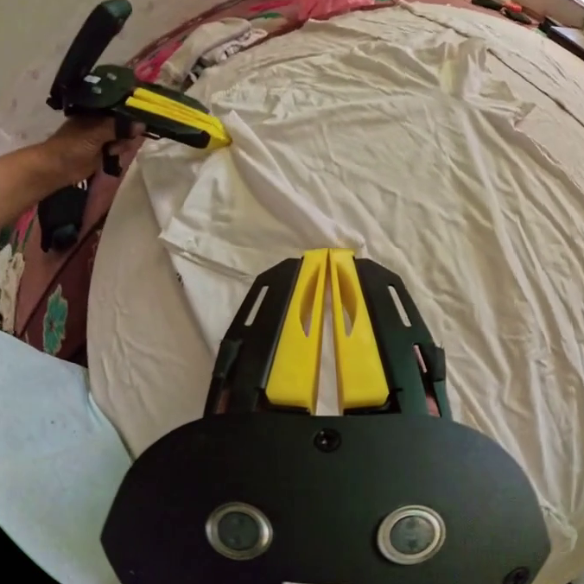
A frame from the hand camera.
[request] Tell me how far into the scene the spot at (173, 273) sits, measured from the camera. (Unit: cm)
[reply] 24.9 cm
[request] From where this photo was taken, how far away is the spot at (384, 193) in cm?
[reply] 19.8 cm
[request] Find which of the spot at (373, 212) and the spot at (195, 271) lies farther from the camera.
[reply] the spot at (195, 271)
[request] which is nearer, the spot at (186, 183) or the spot at (174, 125)
[reply] the spot at (174, 125)
[request] Can you tell how far the spot at (200, 355) is from the camera in cm?
[reply] 21.9 cm
[request] Measure the straight-line distance from the spot at (373, 212) to the spot at (200, 355). (Unit: cm)
[reply] 20.6 cm
